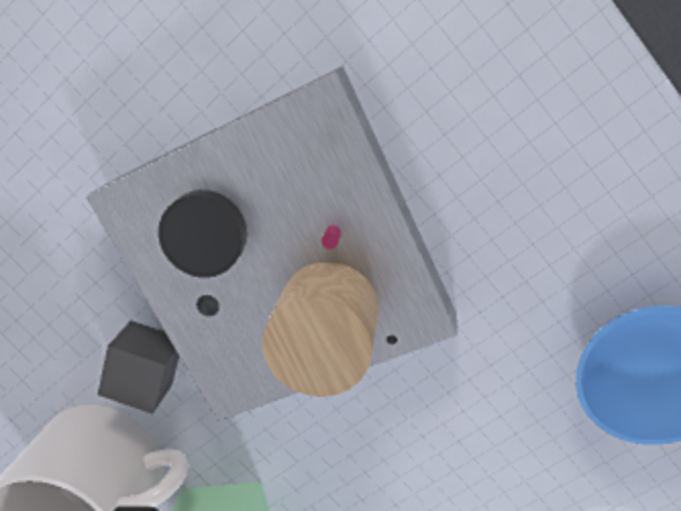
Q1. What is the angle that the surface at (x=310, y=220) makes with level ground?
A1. 0 degrees

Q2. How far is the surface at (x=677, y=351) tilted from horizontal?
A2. 1 degree

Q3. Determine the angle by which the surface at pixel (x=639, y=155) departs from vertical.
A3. 90 degrees

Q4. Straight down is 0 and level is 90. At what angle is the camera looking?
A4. 21 degrees

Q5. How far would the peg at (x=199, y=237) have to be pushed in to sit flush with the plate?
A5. 1 cm

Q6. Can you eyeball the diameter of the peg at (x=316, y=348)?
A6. 5 cm

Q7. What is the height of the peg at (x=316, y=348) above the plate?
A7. 5 cm

